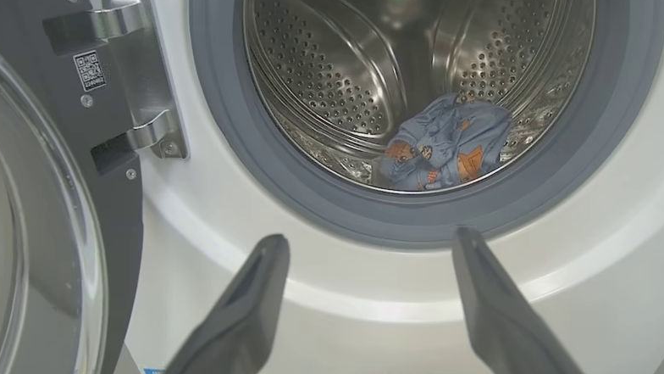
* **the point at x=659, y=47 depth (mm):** 246
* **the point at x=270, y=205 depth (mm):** 351
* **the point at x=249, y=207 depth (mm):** 353
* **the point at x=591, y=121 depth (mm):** 288
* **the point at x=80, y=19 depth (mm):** 228
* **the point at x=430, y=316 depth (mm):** 388
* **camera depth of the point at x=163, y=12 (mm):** 271
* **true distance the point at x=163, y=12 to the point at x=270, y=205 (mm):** 162
